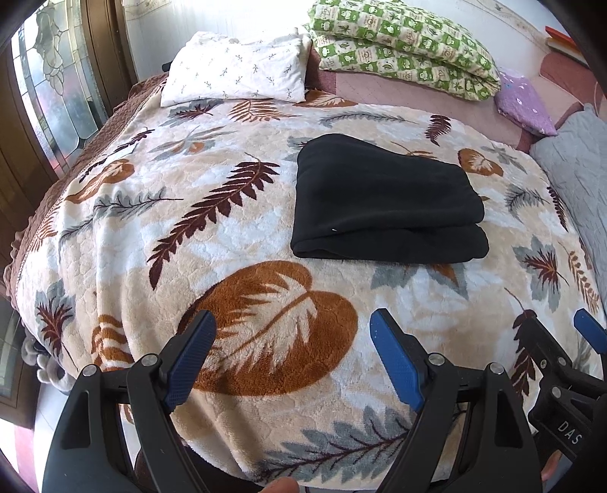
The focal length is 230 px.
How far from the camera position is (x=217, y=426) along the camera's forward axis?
4.86 inches

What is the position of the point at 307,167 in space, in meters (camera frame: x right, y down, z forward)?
(0.015, -0.083, 0.229)

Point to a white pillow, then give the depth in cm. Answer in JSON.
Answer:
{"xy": [235, 72], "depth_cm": 43.0}

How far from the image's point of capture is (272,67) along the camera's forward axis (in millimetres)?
428

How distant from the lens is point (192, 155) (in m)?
0.329

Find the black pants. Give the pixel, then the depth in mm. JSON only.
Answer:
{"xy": [387, 201], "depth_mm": 203}

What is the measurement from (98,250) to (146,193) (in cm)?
11.7

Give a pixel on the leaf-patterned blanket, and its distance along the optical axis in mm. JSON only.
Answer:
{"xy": [212, 234], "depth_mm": 227}

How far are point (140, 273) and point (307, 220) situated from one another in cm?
16.8

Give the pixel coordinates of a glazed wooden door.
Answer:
[45, 98]

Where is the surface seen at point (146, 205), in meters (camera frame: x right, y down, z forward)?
(-0.190, -0.057, 0.260)

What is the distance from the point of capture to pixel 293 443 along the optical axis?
122 mm

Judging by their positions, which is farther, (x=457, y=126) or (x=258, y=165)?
(x=457, y=126)

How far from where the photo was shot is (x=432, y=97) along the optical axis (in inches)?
17.69

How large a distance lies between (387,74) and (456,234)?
0.481 m

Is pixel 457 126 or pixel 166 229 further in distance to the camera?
pixel 457 126

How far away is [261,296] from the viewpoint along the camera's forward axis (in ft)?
0.613

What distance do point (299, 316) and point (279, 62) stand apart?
1.811 ft

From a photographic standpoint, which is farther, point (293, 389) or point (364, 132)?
point (364, 132)

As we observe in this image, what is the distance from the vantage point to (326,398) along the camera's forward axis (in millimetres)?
139

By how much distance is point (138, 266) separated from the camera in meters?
0.198
